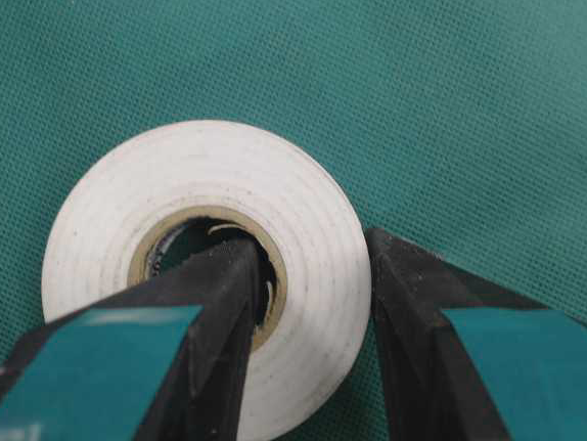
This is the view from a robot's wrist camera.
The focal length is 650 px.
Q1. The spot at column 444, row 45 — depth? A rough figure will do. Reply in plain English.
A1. The depth is 16 cm.

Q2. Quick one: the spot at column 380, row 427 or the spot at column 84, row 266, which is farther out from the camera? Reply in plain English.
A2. The spot at column 380, row 427 sits farther back.

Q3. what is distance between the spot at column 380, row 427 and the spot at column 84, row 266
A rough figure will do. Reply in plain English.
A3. I get 8 cm.

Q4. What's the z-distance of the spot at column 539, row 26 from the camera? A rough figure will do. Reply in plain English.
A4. I'd estimate 16 cm.

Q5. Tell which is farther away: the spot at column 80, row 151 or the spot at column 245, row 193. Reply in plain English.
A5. The spot at column 80, row 151 is deeper.

